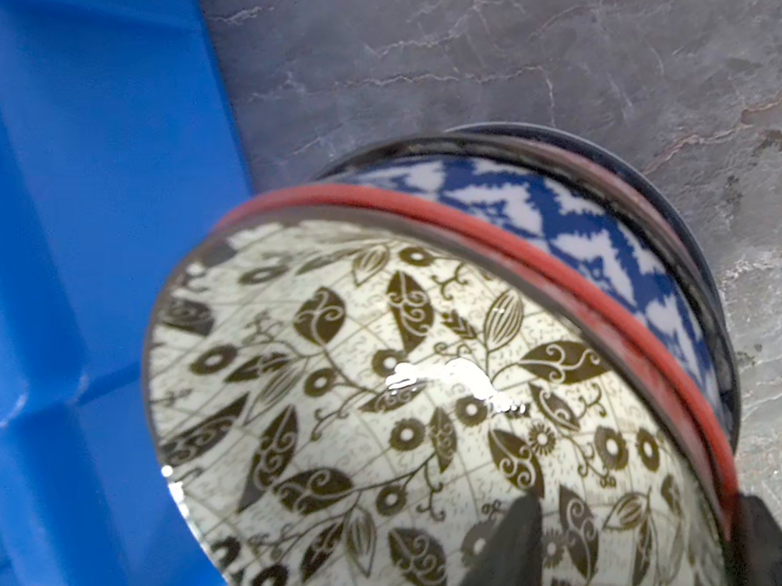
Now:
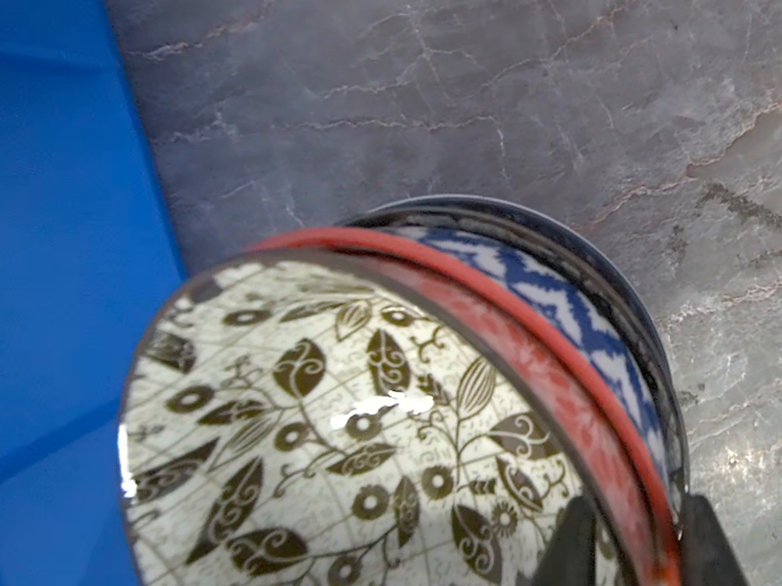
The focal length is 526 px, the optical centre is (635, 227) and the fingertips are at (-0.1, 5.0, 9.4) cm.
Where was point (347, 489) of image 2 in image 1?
[382, 424]
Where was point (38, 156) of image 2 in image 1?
[130, 107]
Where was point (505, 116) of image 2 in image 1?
[554, 65]
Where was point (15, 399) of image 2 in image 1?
[111, 326]
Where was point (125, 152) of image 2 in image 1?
[207, 111]
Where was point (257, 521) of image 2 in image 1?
[299, 464]
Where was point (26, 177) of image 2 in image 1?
[120, 126]
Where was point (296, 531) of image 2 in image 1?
[338, 469]
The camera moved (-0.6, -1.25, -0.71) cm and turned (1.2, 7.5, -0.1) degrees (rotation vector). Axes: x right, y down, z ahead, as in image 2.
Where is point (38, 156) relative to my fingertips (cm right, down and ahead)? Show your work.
In image 1: (130, 107)
Lens distortion: small
Corrected for the turn = (130, 107) rotated by (-1.2, -7.5, 0.1) degrees = (-19, 100)
Shift in x = -19 − 38 = -57 px
Pixels from centre = -19 − 635 = -654 px
Depth = (focal length × move right − pixels from centre × move ahead) / shift = (526 × (-0.6) − (-654) × (-0.71)) / (-57) = (-315.6 − 464.34) / (-57) = -779.94 / (-57) = 13.7 cm
Right of the camera ≈ -15.6 cm
Down from the camera ≈ -1.7 cm
From the fingertips = (right, down, depth) − fingertips = (-15.6, -1.7, 13.7) − (-0.1, 5.0, 9.4) = (-15.5, -6.7, 4.3) cm
If I closed now, would that point be between the fingertips? no
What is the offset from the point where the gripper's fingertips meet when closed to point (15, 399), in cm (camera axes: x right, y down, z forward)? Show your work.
In image 1: (111, 326)
Lens distortion: small
Corrected for the turn = (111, 326) rotated by (-1.2, -7.5, 0.1) degrees = (-51, 353)
Shift in x = -51 − 15 = -66 px
Pixels from centre = -51 − 635 = -686 px
Depth = (focal length × move right − pixels from centre × move ahead) / shift = (526 × (-0.6) − (-686) × (-0.71)) / (-66) = (-315.6 − 487.06) / (-66) = -802.66 / (-66) = 12.2 cm
Right of the camera ≈ -14.4 cm
Down from the camera ≈ 3.8 cm
From the fingertips = (right, down, depth) − fingertips = (-14.4, 3.8, 12.2) − (-0.1, 5.0, 9.4) = (-14.3, -1.2, 2.8) cm
If I closed now, would that point be between the fingertips? no
